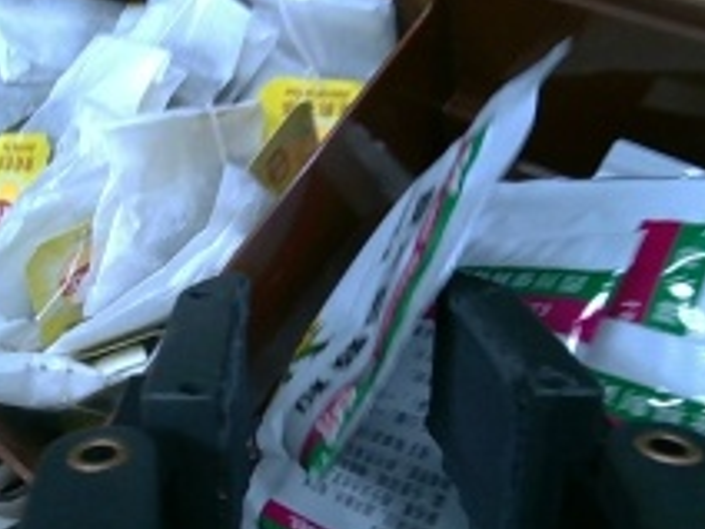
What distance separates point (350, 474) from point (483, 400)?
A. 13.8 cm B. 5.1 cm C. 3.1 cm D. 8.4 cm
B
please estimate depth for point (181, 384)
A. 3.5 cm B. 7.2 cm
B
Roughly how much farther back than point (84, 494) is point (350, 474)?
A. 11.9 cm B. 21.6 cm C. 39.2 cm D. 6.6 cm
D
